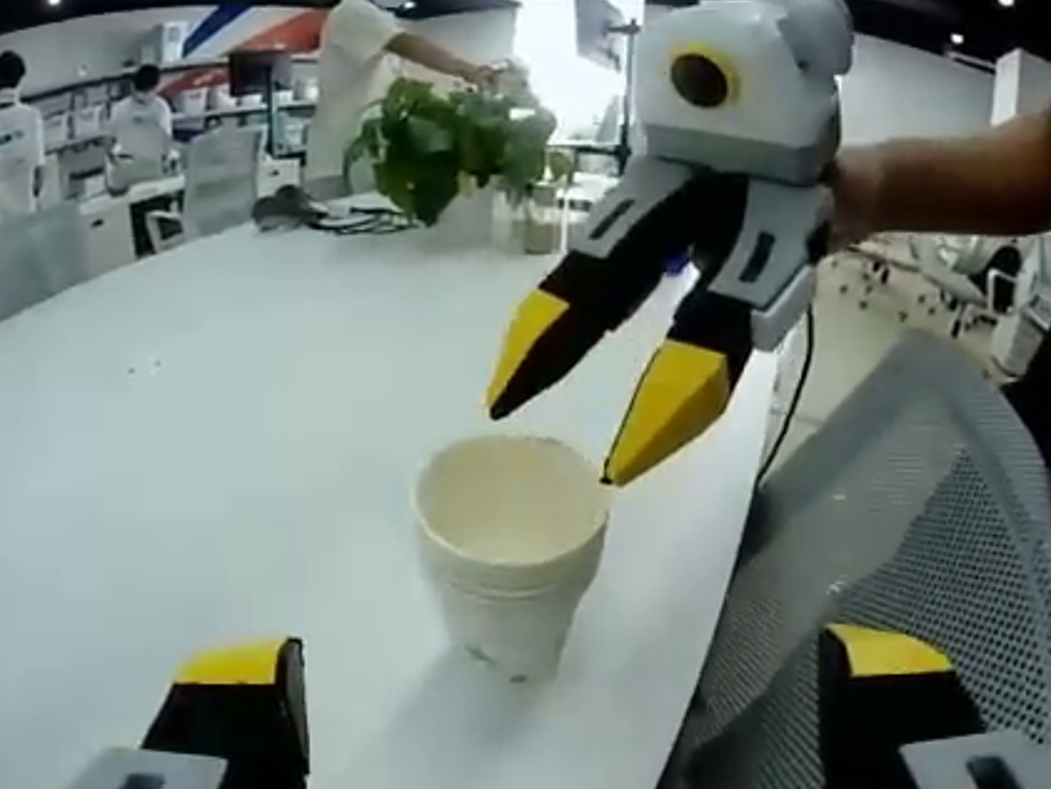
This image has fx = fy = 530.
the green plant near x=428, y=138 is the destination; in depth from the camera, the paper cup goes farther
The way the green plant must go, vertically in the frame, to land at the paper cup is down.
